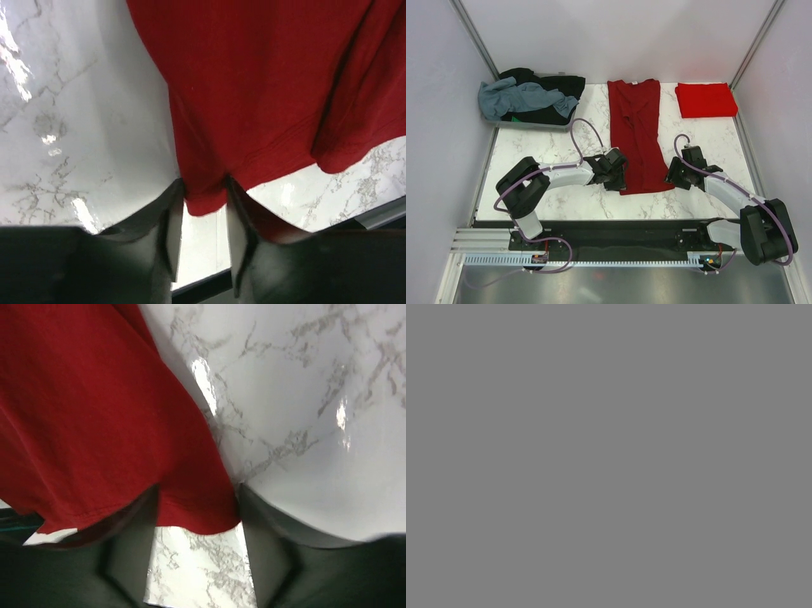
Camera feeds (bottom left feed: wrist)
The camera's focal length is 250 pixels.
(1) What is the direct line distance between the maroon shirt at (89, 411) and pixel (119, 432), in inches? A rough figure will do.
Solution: 1
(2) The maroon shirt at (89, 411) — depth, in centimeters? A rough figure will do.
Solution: 16
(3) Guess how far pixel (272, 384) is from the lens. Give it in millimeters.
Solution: 119
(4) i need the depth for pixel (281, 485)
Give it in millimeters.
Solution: 141
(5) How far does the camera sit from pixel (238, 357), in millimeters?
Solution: 119
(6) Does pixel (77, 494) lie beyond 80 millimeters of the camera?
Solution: yes
